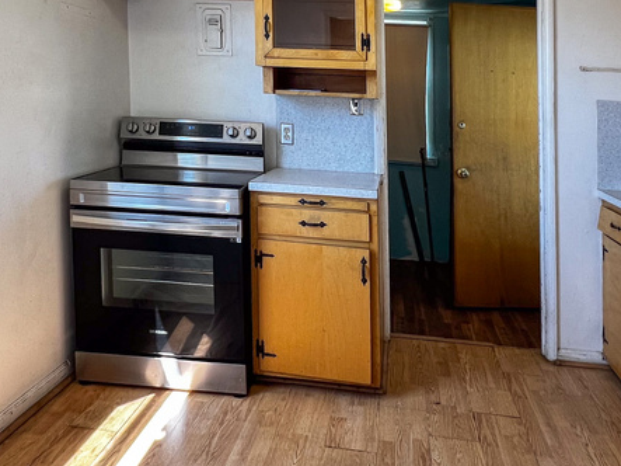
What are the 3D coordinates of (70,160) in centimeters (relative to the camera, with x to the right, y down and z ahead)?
(-109, -33, 271)

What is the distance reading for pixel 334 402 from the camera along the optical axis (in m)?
2.93

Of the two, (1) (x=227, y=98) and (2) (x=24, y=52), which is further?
(1) (x=227, y=98)

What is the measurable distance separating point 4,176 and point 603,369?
9.62 ft

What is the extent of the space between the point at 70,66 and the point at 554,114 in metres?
2.37

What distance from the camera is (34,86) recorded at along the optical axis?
234 cm

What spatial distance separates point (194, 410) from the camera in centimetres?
276

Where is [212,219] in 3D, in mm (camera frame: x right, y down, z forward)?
(-436, -65, 2701)

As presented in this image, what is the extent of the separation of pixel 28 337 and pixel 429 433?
5.39 ft

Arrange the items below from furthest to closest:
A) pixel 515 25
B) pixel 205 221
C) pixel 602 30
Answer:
pixel 515 25 → pixel 602 30 → pixel 205 221

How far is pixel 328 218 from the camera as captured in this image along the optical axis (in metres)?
2.82

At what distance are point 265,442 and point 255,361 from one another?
46 centimetres

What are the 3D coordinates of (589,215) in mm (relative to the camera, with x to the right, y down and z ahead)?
(1354, -118, 3399)

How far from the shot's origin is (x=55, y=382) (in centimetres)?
277

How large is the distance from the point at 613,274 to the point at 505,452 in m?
1.09

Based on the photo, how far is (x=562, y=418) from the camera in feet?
9.56

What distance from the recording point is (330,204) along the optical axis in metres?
2.81

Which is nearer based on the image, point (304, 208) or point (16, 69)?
point (16, 69)

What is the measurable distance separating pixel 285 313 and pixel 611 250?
156 centimetres

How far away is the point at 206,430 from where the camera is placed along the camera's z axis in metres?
2.62

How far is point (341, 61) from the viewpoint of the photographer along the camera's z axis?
281cm

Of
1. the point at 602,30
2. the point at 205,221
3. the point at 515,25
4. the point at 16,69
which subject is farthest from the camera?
the point at 515,25

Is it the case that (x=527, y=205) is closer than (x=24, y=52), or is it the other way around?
(x=24, y=52)
